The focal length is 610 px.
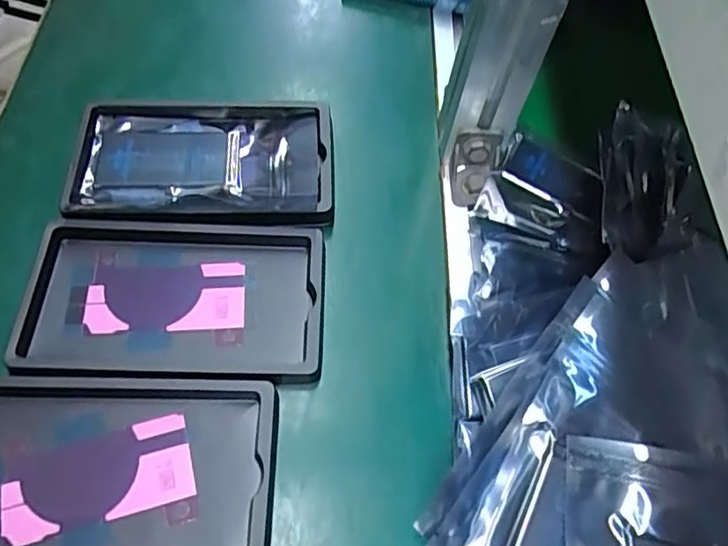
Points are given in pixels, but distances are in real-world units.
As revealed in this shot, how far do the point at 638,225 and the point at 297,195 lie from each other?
0.192 metres

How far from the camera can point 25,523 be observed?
0.921ft

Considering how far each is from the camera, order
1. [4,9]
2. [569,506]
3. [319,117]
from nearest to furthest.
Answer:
1. [569,506]
2. [319,117]
3. [4,9]

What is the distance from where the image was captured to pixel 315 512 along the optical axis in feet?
0.971

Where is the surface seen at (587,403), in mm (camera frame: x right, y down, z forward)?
(104, 61, 285)

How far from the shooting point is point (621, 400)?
286 mm

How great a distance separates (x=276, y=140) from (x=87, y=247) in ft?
0.433

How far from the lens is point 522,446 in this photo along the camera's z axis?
27.7 centimetres

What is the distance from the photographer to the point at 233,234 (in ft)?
1.166

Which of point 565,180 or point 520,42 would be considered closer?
point 520,42

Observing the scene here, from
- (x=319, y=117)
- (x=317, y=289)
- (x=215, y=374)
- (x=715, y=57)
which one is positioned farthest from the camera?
(x=319, y=117)

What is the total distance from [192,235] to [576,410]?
22.7 cm

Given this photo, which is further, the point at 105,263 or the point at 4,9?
the point at 4,9

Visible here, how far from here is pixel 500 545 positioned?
26.8 cm

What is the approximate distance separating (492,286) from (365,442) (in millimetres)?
108

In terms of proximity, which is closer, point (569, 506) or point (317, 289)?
point (569, 506)

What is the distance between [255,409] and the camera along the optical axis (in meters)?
0.312

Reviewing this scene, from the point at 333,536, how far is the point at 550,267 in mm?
188

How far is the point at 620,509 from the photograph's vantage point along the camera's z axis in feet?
0.879

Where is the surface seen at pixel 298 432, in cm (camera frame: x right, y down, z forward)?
(-3.3, 8.1, 31.1)

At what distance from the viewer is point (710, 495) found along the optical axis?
269 mm

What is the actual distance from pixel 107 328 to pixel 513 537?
23.0 cm

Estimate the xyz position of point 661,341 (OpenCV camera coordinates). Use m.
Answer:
(0.144, 0.033, 0.297)
